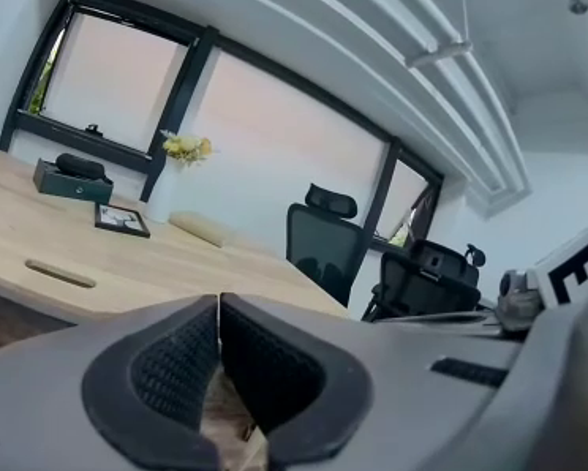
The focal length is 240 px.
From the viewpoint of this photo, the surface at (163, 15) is 82.5 cm away.
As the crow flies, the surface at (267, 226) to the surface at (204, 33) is 128.4 cm.
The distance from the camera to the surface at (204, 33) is 96.4 cm.
